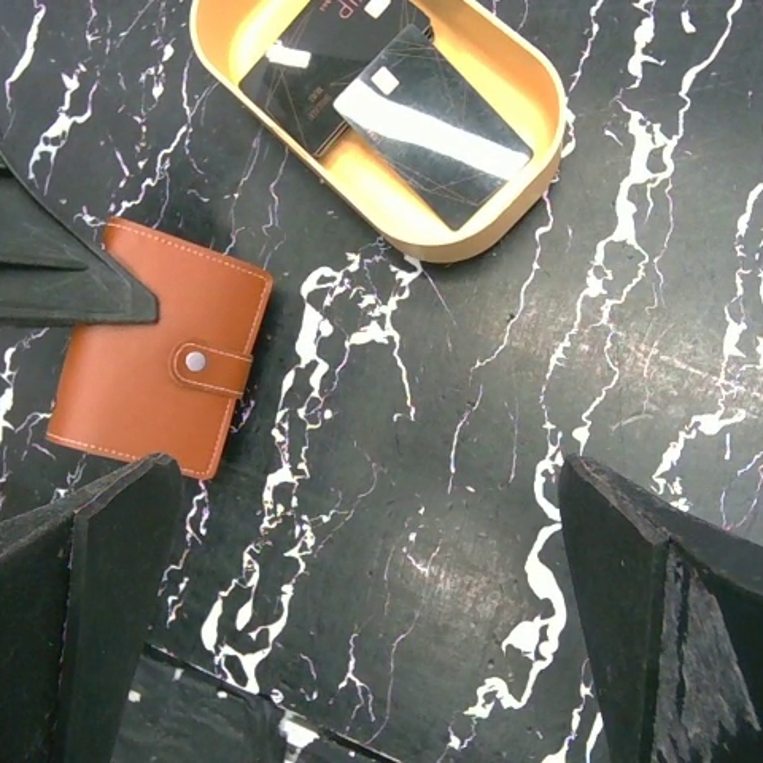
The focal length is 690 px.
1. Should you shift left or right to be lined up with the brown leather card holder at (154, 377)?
Left
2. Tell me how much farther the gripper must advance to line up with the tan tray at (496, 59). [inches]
~9.6 inches
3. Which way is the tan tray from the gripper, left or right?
Right
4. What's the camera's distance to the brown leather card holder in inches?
~12.3 inches
